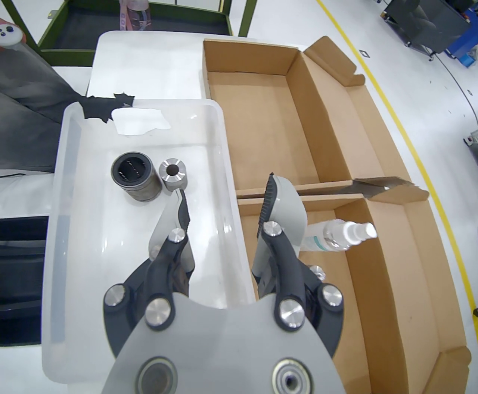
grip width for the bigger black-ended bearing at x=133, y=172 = 5 cm
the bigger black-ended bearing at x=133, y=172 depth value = 27 cm
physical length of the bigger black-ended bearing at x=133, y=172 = 8 cm
